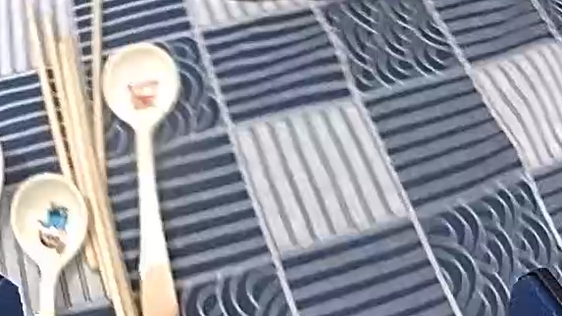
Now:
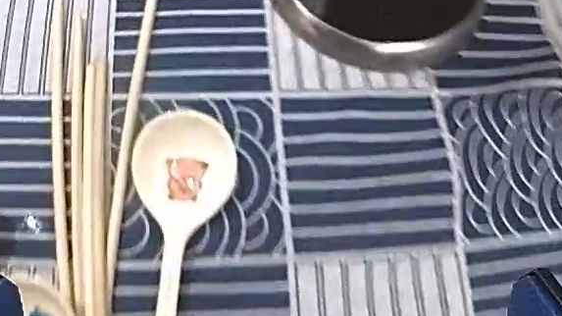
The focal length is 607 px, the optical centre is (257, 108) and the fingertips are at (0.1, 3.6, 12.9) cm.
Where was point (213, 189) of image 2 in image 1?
[164, 96]
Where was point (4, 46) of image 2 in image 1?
out of view
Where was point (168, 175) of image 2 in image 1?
[130, 94]
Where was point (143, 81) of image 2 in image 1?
[102, 44]
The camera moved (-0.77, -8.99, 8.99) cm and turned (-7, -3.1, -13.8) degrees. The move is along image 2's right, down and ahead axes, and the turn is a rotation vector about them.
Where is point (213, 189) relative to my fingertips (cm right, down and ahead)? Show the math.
Same point in image 1: (164, 96)
Lens distortion: small
Without the rotation = (164, 96) rotated by (7, 3.1, 13.8) degrees = (211, 4)
Disparity in y = 4 - 189 = -185 px
Pixels from centre = 4 - 108 = -104 px
Depth = (focal length * move down - pixels from centre * move ahead) / disparity = (607 * (-8.99) - (-104) * 8.99) / (-185) = (-5456.93 - (-934.96)) / (-185) = -4521.97 / (-185) = 24.4 cm
Right of the camera = (x - centre x) * depth / focal length = (213 - 257) * 24.4 / 607 = -1.8 cm
Down from the camera = (y - centre y) * depth / focal length = (189 - 108) * 24.4 / 607 = 3.3 cm
From the fingertips = (right, down, depth) - fingertips = (-1.8, 3.3, 24.4) - (0.1, 3.6, 12.9) = (-1.9, -0.3, 11.5) cm
Is that point where the fingertips would close? no
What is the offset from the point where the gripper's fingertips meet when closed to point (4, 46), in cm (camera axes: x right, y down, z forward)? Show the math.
Same point in image 1: out of view, so can't triangulate
Depth: about 27.2 cm
Right of the camera: about -12.1 cm
Down from the camera: about -2.9 cm
From the fingertips = (right, down, depth) - fingertips = (-12.1, -2.9, 27.2) - (0.1, 3.6, 12.9) = (-12.2, -6.5, 14.3) cm
Is that point where the fingertips would close? no
